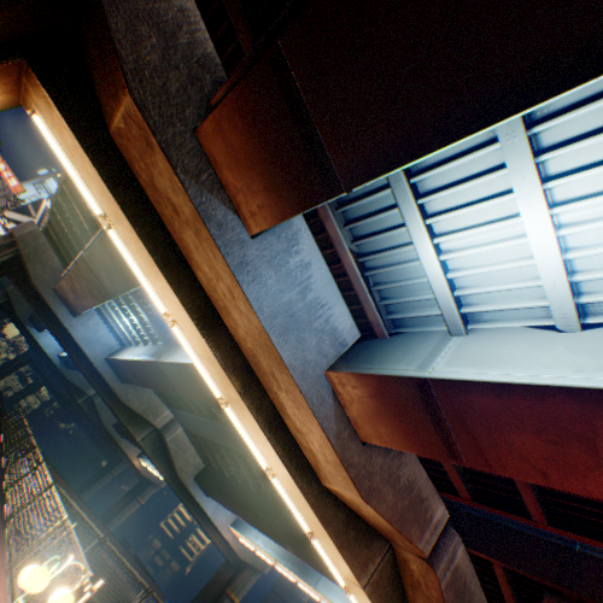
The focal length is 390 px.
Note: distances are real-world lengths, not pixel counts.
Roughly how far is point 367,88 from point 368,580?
12106 millimetres

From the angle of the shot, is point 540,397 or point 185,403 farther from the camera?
point 185,403

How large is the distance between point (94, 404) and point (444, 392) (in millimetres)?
52133

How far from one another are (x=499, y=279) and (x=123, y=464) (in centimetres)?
7089

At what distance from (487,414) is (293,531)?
55.5ft

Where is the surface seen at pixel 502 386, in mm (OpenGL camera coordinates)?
(2927, -1265, -5692)

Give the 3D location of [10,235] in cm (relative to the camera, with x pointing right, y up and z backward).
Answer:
(-1797, 398, -2341)

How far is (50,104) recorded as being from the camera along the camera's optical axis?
23.4ft

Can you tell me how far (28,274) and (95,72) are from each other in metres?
21.6

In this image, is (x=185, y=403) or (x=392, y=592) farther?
(x=185, y=403)

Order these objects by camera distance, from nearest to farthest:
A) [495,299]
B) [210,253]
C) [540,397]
[540,397] < [495,299] < [210,253]

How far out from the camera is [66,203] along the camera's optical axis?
1890cm

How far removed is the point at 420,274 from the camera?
25.0ft

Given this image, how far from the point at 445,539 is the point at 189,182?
1165 centimetres

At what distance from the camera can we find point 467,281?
7056 millimetres

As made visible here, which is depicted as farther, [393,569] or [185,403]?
[185,403]

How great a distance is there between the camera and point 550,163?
5.41 m

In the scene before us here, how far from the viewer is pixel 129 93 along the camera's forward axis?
6487 millimetres

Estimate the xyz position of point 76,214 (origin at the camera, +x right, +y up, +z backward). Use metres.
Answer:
(-11.09, 4.23, -18.91)

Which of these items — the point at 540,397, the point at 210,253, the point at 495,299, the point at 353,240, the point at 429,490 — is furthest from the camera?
the point at 429,490

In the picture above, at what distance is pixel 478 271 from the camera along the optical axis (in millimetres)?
6684

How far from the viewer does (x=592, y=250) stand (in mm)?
5479

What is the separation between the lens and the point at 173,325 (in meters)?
8.82
